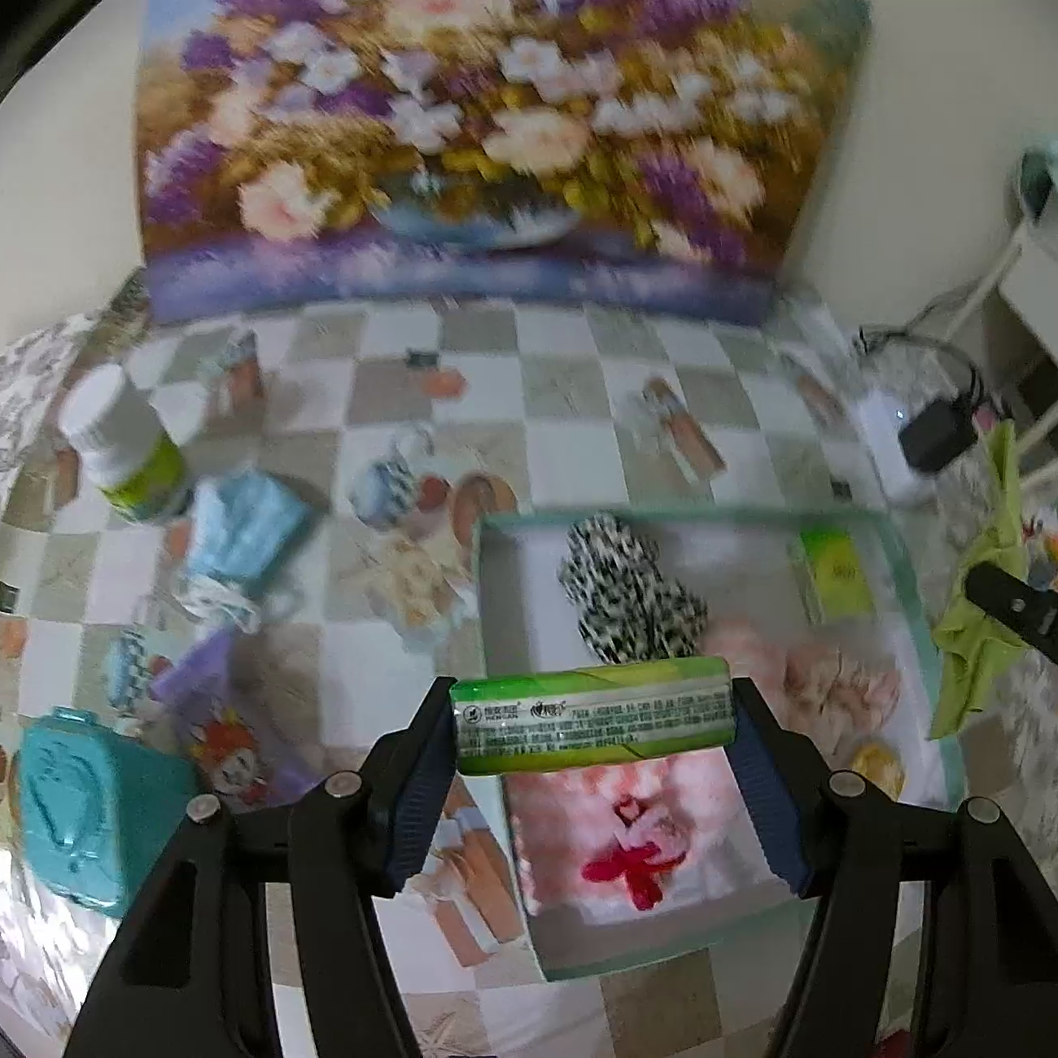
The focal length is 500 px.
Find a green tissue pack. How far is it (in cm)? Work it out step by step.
Position in the image: (592, 726)
Edges: (589, 667), (599, 764)
Apparent span = √((599 - 589)² + (764 - 667)²) = 98 px
Real span ≈ 2.2 cm
Distance from the camera = focal length × real span / apparent span = 500 × 2.2 / 98 = 11.2 cm
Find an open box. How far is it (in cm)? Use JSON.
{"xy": [915, 622], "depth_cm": 30.8}
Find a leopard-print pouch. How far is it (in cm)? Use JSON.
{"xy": [633, 602], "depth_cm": 25.2}
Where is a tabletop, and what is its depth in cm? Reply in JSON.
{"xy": [397, 382], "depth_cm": 32.3}
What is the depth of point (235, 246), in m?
0.278
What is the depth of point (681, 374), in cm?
38.5
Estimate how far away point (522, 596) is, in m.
0.272
